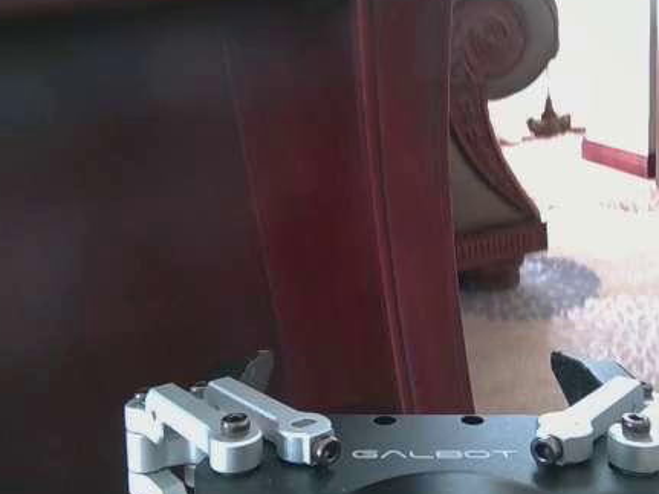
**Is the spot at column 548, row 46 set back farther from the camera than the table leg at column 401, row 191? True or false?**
True.

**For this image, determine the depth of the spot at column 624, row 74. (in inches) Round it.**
About 77 in.

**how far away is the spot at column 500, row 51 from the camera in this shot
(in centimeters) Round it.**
116 cm.

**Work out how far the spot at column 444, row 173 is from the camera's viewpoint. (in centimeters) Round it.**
I'd say 47 cm.

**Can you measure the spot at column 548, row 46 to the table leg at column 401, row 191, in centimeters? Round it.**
About 88 cm.

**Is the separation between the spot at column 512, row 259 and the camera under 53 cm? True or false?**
False.

